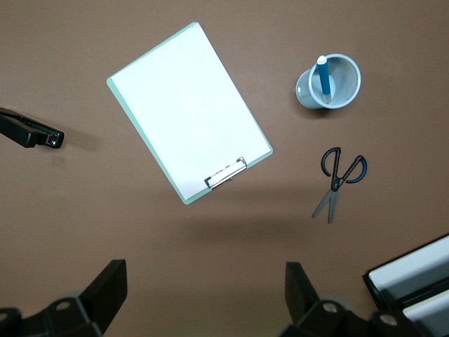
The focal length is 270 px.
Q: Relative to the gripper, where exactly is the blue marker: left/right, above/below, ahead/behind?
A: Shift 168 mm to the right, 198 mm up and 296 mm forward.
